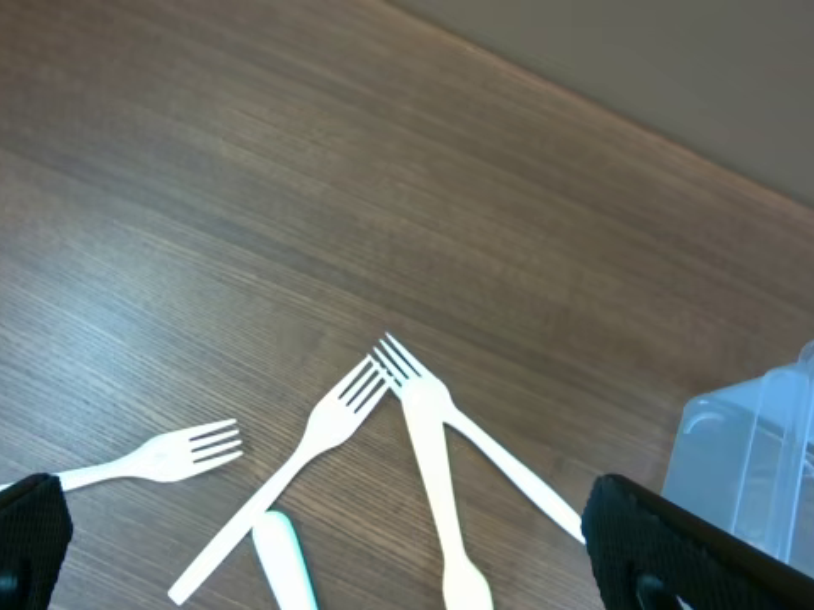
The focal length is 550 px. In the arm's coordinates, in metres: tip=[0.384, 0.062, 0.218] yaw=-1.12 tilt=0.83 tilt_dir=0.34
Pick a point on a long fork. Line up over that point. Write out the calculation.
Long fork: pixel (336, 417)
Going straight down, the gripper lands at: (278, 511)
Error right in the image ~ 0.033 m
Error up in the image ~ 0.053 m
Image right, in the arm's axes = (cos(yaw), sin(yaw)) = (cos(-1.12), sin(-1.12)) = (0.436, -0.900)
Image up, in the arm's axes = (-sin(yaw), cos(yaw)) = (0.900, 0.436)
Move = error right * image right + error up * image up = 0.033 * (0.436, -0.900) + 0.053 * (0.900, 0.436) = (0.062, -0.007) m
Target = tip + move = (0.384, 0.062) + (0.062, -0.007) = (0.446, 0.055) m
Distance to move = sqrt(0.062**2 + (-0.007)**2) = 0.062 m
Lined up before the move (within 0.02 m)? 0.062 >= 0.02, so no
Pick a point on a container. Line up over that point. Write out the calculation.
Container: pixel (769, 475)
Going straight down, the gripper lands at: (278, 511)
Error right in the image ~ 0.235 m
Error up in the image ~ 0.017 m
Image right, in the arm's axes = (cos(yaw), sin(yaw)) = (cos(-1.12), sin(-1.12)) = (0.436, -0.900)
Image up, in the arm's axes = (-sin(yaw), cos(yaw)) = (0.900, 0.436)
Move = error right * image right + error up * image up = 0.235 * (0.436, -0.900) + 0.017 * (0.900, 0.436) = (0.118, -0.204) m
Target = tip + move = (0.384, 0.062) + (0.118, -0.204) = (0.502, -0.142) m
Distance to move = sqrt(0.118**2 + (-0.204)**2) = 0.236 m
Lined up before the move (within 0.02 m)? 0.236 >= 0.02, so no
